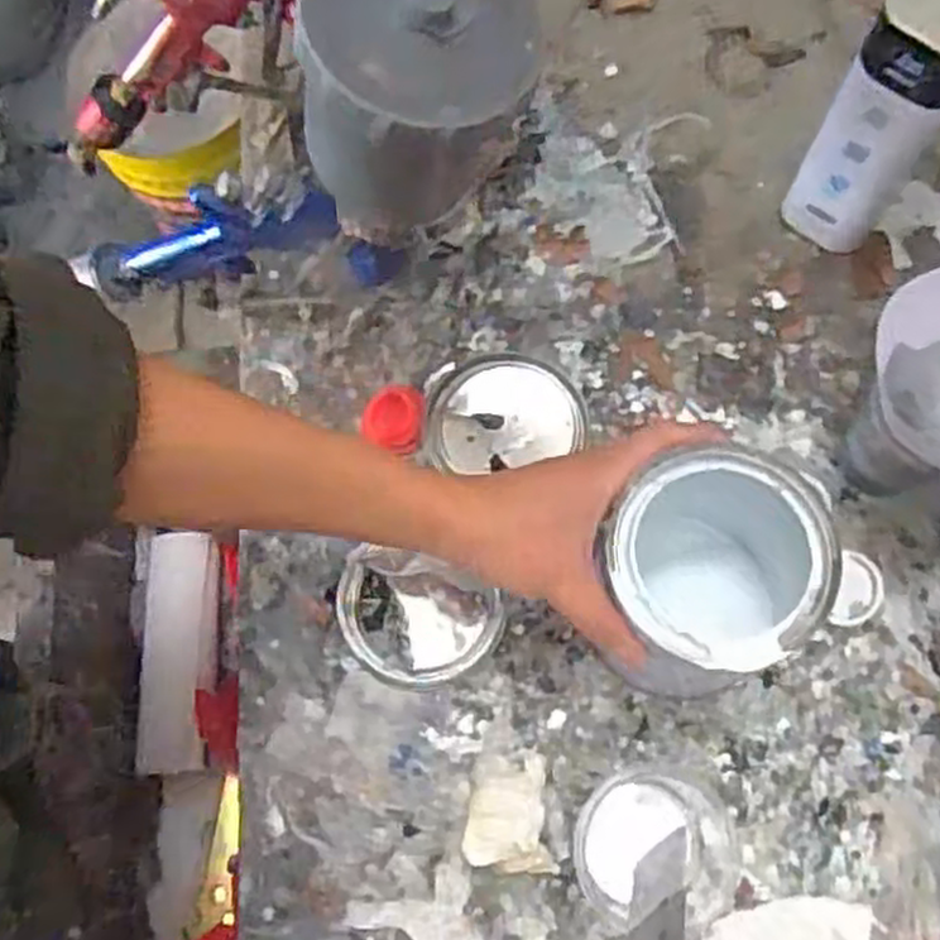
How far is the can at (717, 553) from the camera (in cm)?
50.7
